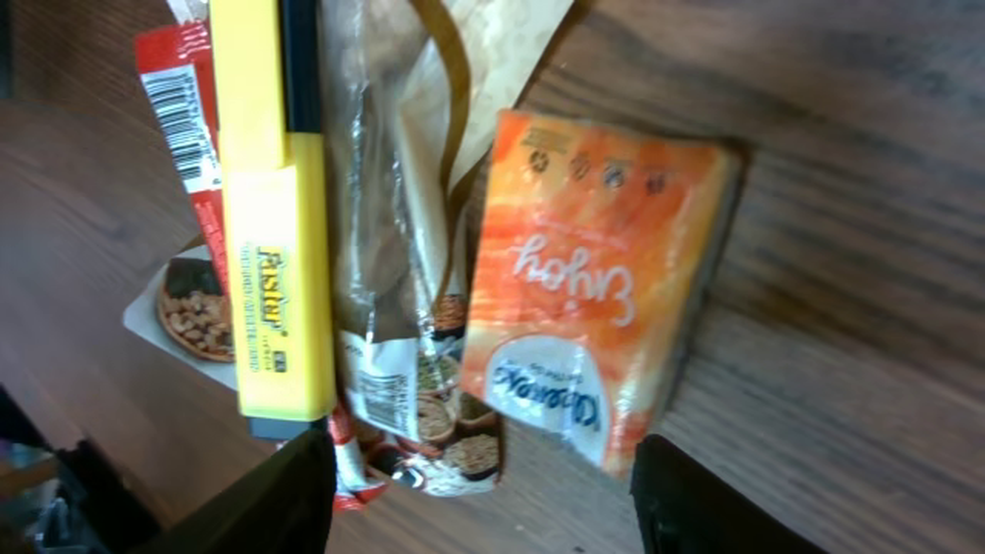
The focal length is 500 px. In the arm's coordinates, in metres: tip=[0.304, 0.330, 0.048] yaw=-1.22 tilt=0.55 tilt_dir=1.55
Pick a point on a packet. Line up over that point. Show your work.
Packet: pixel (607, 199)
Going straight down, the gripper lands at: (547, 397)
Gap right in the image ≈ 0.012 m
Gap up in the image ≈ 0.047 m
Image right, in the arm's axes = (cos(yaw), sin(yaw)) = (cos(-1.22), sin(-1.22)) = (0.344, -0.939)
Image up, in the arm's axes = (-sin(yaw), cos(yaw)) = (0.939, 0.344)
Move = gap right × image right + gap up × image up = 0.012 × (0.344, -0.939) + 0.047 × (0.939, 0.344) = (0.048, 0.005) m
Target = tip + move = (0.304, 0.330) + (0.048, 0.005) = (0.352, 0.335) m
Length of the move = √(0.048² + 0.005²) = 0.048 m
Lined up already (within 0.02 m)? 0.048 ≥ 0.02, so no
